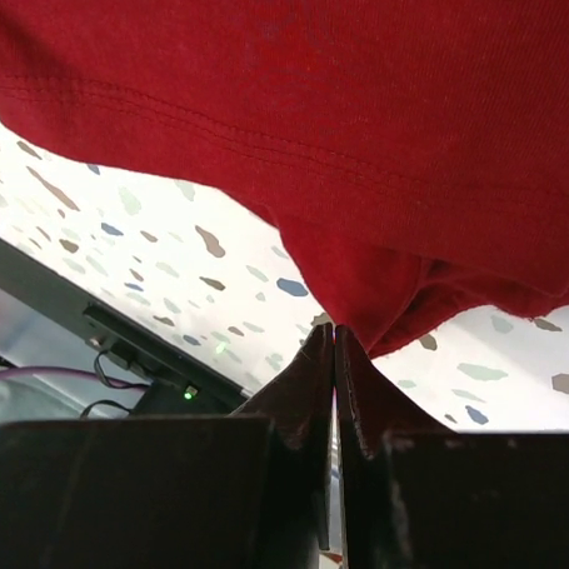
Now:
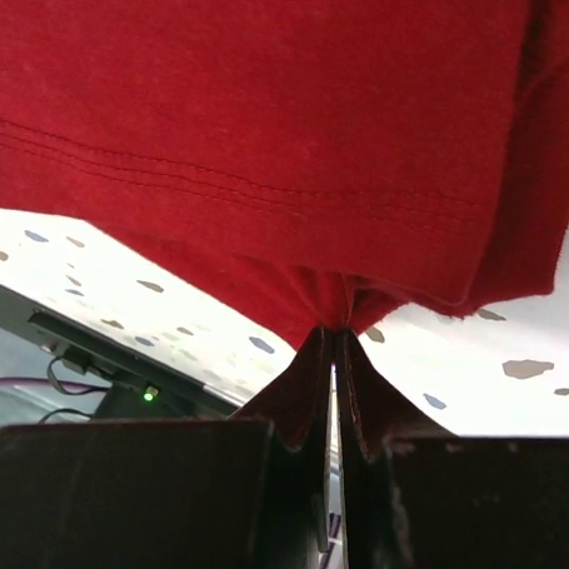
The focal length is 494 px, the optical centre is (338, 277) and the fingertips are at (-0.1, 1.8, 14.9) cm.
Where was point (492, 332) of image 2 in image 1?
[546, 342]
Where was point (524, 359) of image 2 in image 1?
out of view
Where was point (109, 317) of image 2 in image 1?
[162, 313]
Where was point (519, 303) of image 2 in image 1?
out of view
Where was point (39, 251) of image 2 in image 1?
[110, 245]
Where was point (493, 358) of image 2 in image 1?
[544, 370]
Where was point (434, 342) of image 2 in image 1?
[485, 351]
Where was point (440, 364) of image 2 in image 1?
[489, 375]
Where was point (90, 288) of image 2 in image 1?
[151, 283]
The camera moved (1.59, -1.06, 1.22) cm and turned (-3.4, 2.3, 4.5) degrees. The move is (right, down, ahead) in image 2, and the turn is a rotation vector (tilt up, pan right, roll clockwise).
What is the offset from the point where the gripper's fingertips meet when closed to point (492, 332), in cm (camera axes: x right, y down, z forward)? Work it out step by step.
Same point in image 1: (546, 342)
Lens distortion: small
Corrected for the turn = (546, 342) rotated by (3.4, -2.3, -4.5) degrees = (525, 296)
Disparity in y = 296 - 332 = -36 px
Pixels from centre = 296 - 277 = 19 px
Depth = (focal length * move down - pixels from centre * move ahead) / disparity = (494 * (-1.06) - 19 * 1.22) / (-36) = (-523.64 - 23.18) / (-36) = -546.82 / (-36) = 15.2 cm
Right of the camera = (x - centre x) * depth / focal length = (492 - 338) * 15.2 / 494 = 4.7 cm
Down from the camera = (y - centre y) * depth / focal length = (332 - 277) * 15.2 / 494 = 1.7 cm
From the fingertips = (right, down, depth) - fingertips = (4.7, 1.7, 15.2) - (-0.1, 1.8, 14.9) = (4.8, -0.1, 0.3) cm
Would the fingertips close on that exact spot? maybe
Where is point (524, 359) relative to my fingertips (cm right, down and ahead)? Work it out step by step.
Same point in image 1: out of view, so can't triangulate
Depth ≈ 16.5 cm
Right of the camera = (x - centre x) * depth / focal length = (524 - 338) * 16.5 / 494 = 6.2 cm
Down from the camera = (y - centre y) * depth / focal length = (359 - 277) * 16.5 / 494 = 2.7 cm
From the fingertips = (right, down, depth) - fingertips = (6.2, 2.7, 16.5) - (-0.1, 1.8, 14.9) = (6.3, 0.9, 1.6) cm
Would the fingertips close on that exact spot? no
